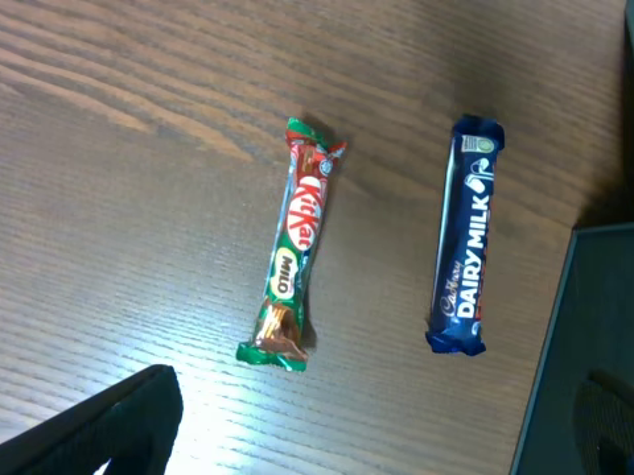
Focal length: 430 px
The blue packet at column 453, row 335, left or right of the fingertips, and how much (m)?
0.048 meters to the right
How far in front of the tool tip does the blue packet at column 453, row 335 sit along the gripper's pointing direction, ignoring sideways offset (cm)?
13.3 centimeters
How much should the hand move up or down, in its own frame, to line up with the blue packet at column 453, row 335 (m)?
0.092 meters down
